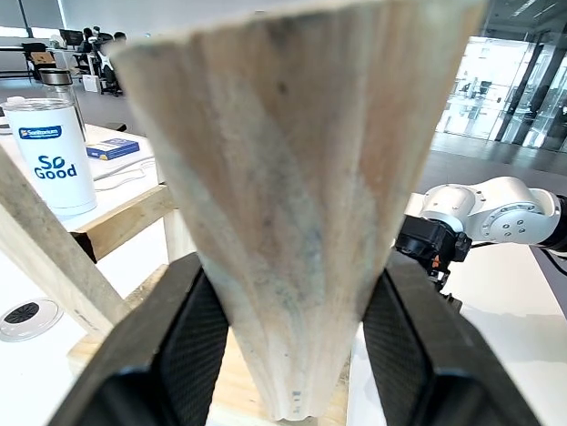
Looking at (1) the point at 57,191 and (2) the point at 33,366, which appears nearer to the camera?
(2) the point at 33,366

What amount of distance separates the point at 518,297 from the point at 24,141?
72.7 centimetres

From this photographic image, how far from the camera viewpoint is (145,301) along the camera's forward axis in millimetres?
61

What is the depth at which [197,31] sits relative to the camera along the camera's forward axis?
4.0 cm

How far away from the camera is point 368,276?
68mm

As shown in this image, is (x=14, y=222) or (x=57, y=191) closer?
(x=14, y=222)

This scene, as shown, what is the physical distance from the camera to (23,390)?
8.62 inches

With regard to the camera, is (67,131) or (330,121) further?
(67,131)

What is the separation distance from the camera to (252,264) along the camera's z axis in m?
0.06

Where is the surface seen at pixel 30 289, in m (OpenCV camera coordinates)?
(-0.291, 0.089, 0.318)

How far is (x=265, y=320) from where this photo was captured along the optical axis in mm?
74

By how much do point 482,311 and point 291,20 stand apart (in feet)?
1.38

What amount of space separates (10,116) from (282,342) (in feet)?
1.68

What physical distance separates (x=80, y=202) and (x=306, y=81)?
21.58 inches

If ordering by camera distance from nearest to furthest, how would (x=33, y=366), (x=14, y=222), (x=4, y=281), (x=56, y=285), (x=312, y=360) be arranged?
(x=312, y=360) < (x=14, y=222) < (x=56, y=285) < (x=33, y=366) < (x=4, y=281)

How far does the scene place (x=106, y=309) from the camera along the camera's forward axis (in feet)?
0.60

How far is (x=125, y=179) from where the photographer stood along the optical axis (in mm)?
611

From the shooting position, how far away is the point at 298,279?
0.209ft

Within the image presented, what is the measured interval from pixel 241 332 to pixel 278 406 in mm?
56

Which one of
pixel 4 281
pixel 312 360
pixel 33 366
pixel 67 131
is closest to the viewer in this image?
pixel 312 360

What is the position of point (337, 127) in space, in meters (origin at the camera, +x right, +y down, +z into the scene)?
(0.009, -0.014, 0.046)

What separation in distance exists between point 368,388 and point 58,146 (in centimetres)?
51.5

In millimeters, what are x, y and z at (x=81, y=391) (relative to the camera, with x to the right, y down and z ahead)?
(-34, 30, 44)
